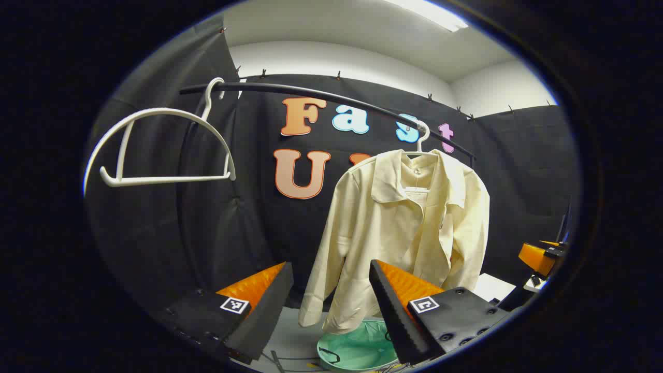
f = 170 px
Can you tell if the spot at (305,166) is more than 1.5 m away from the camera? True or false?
False

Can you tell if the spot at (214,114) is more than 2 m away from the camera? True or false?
False

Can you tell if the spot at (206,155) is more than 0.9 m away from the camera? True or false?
False

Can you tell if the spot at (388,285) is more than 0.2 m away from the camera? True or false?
False

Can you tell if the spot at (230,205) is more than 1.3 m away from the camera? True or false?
False

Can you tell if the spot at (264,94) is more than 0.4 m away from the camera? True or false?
True

